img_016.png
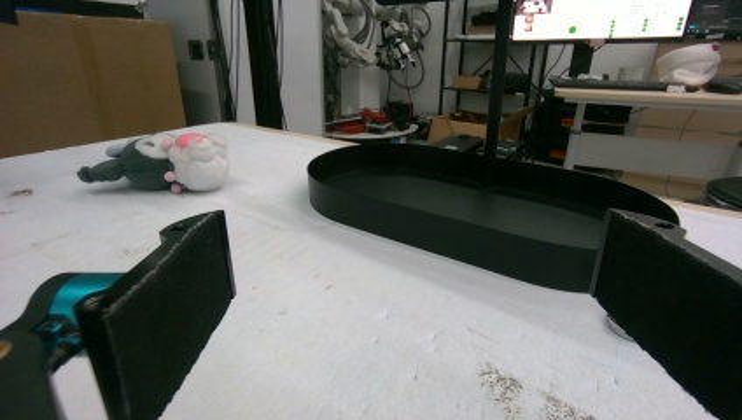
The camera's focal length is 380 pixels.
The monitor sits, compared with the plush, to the right in the photo.
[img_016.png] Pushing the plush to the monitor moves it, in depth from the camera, farther
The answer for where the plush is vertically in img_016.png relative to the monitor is down.
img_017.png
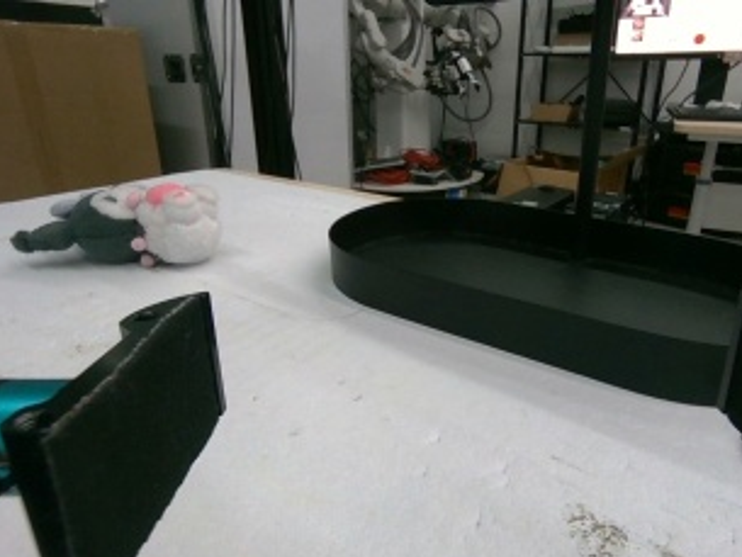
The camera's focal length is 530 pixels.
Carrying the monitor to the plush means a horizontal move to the left in the frame.
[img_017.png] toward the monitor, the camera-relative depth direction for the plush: farther
